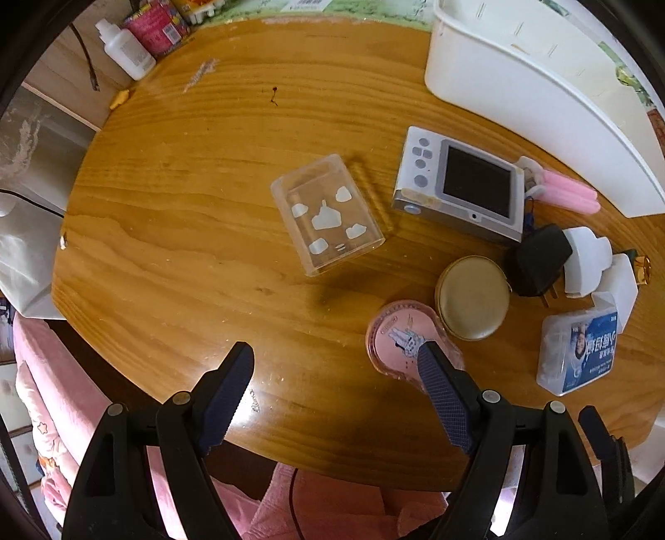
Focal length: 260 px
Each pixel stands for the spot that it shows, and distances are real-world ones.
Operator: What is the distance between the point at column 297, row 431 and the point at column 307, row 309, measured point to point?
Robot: 91 millimetres.
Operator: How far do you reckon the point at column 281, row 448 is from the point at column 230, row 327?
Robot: 101 millimetres.
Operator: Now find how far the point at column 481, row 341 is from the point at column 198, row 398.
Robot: 169 millimetres.
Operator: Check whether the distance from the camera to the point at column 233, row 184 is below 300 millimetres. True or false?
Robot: True.
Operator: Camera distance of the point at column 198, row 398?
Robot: 68 millimetres.
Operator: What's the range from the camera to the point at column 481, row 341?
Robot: 152 millimetres.
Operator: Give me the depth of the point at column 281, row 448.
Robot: 160 millimetres.
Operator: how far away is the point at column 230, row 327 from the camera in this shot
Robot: 168 millimetres.
